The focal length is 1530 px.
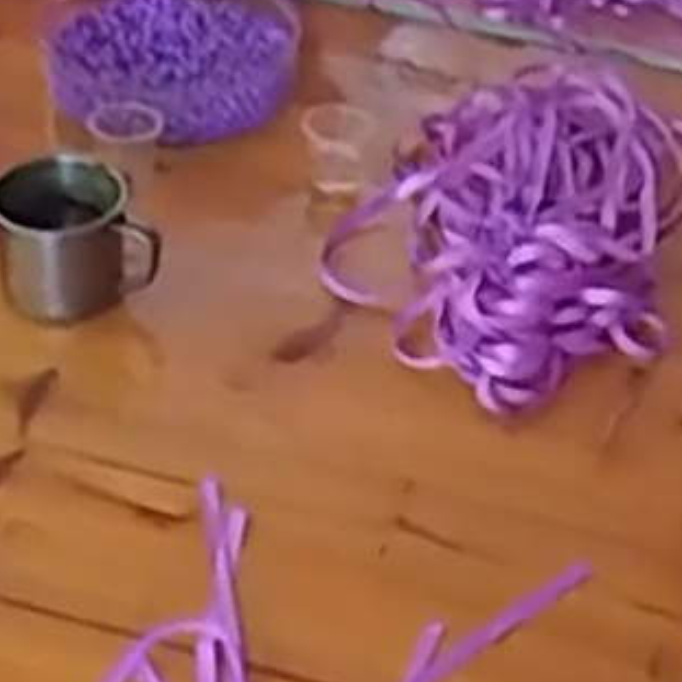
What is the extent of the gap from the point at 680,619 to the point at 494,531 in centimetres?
11.8

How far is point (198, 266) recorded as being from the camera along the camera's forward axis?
41.55 inches

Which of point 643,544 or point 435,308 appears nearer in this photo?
point 643,544

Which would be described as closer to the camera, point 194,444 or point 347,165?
point 194,444

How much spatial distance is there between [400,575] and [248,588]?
81mm

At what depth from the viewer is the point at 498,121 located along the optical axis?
114.8 centimetres

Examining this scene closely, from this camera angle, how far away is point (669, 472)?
90.5 cm

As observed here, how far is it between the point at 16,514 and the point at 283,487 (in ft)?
0.48

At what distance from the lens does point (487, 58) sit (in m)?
1.30

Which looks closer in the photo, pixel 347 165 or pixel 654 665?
pixel 654 665

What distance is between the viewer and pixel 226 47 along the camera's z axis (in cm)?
122.9

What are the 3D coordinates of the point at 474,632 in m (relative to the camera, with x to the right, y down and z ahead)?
(0.071, 0.153, 0.816)

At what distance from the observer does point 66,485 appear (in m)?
0.88

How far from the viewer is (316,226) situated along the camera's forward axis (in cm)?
112.1

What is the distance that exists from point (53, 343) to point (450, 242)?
0.27 meters

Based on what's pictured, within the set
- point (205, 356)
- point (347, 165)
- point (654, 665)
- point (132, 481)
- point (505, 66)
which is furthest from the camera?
point (505, 66)

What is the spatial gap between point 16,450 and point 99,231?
147 mm

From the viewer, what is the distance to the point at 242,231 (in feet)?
3.60

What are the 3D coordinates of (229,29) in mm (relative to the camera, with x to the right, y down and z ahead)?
(-91, -253, 1249)

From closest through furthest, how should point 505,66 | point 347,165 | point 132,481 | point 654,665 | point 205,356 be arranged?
point 654,665 → point 132,481 → point 205,356 → point 347,165 → point 505,66

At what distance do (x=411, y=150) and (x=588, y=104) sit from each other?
14.6cm

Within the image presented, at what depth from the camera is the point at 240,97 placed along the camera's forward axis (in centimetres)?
116.8

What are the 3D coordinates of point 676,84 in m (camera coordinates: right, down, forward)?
(0.279, -0.213, 1.250)
